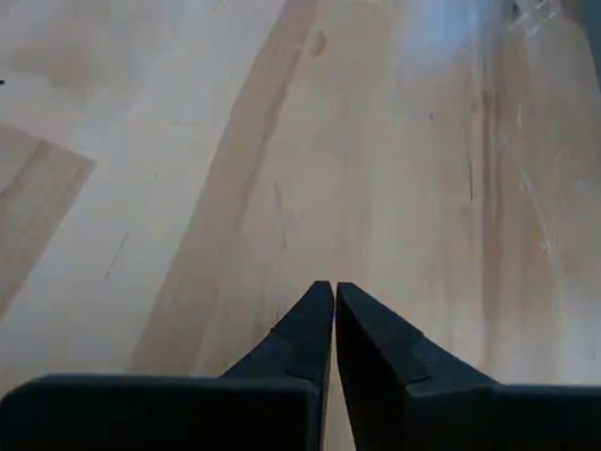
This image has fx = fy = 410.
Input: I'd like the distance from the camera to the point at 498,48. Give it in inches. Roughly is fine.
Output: I'd estimate 9 in.
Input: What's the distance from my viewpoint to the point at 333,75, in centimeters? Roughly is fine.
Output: Depth: 17 cm.
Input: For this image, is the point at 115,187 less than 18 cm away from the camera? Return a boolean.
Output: true
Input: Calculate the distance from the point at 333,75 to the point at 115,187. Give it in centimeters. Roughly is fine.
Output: Best guess: 10 cm.
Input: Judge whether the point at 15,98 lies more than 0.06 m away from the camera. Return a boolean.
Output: true
